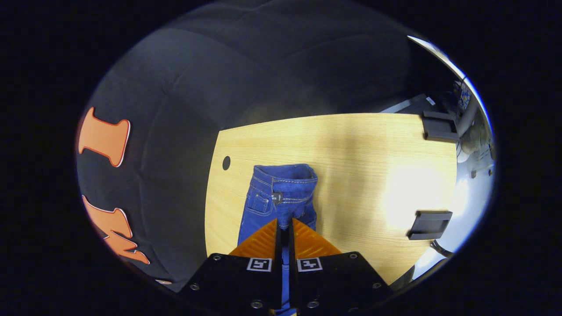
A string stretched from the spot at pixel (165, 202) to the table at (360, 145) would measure 0.653 m.
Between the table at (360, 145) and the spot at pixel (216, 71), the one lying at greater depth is the spot at pixel (216, 71).
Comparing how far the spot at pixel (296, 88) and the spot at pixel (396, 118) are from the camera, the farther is the spot at pixel (296, 88).
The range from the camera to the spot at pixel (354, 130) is 0.236 m.
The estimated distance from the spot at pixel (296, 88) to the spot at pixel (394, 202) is 0.729 m.
